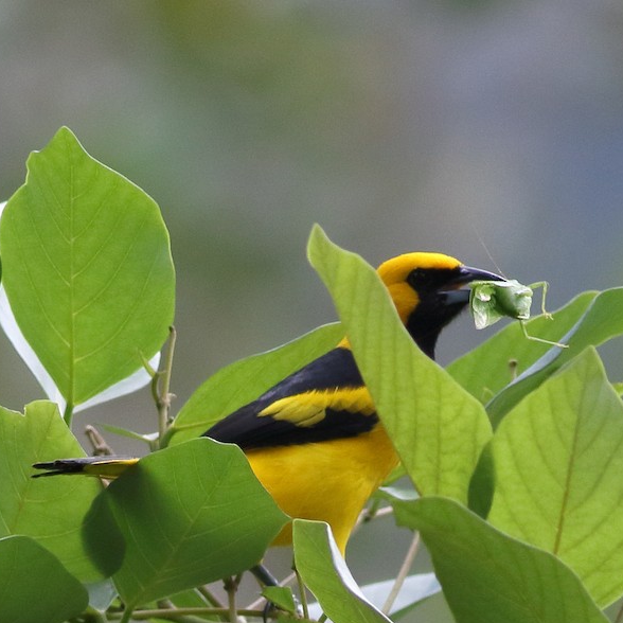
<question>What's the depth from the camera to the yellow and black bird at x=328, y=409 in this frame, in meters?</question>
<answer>0.894 meters</answer>
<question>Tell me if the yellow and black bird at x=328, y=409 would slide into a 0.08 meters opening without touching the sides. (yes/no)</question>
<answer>yes</answer>
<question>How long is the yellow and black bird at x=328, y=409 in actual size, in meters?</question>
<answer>0.224 meters</answer>
